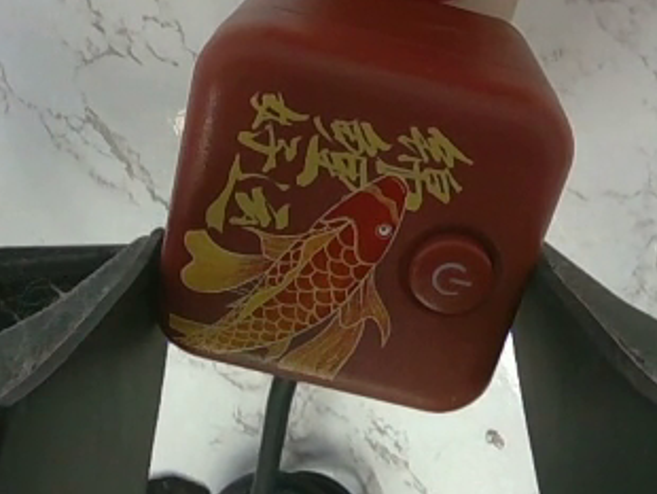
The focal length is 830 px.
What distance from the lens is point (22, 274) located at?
18.8 centimetres

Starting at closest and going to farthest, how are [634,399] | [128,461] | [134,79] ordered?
[634,399] → [128,461] → [134,79]

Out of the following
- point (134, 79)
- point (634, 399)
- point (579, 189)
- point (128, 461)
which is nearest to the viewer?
point (634, 399)

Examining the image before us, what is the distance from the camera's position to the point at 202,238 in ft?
0.41

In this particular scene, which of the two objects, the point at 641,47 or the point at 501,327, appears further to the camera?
the point at 641,47

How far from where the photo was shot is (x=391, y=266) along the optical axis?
12.4 centimetres

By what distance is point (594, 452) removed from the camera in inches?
3.95

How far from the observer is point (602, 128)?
8.14 inches

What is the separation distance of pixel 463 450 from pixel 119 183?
142 mm

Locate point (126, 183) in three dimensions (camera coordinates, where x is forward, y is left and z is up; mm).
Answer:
(281, 68, 22)

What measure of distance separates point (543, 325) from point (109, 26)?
0.18 meters

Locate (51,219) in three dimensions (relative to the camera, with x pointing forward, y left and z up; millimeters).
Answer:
(303, 100, 10)

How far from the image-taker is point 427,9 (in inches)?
5.92

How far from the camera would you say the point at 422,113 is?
11.4cm

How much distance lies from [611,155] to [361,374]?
0.361 ft

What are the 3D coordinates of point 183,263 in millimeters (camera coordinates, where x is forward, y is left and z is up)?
(128, 22, -2)

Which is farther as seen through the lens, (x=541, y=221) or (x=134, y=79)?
(x=134, y=79)

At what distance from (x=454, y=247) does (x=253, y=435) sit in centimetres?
20.3

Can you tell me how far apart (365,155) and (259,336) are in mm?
34

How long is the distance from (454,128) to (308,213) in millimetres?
25

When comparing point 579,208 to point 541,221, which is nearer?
point 541,221

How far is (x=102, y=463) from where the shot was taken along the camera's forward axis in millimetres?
109

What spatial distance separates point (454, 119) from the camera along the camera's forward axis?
0.11 m
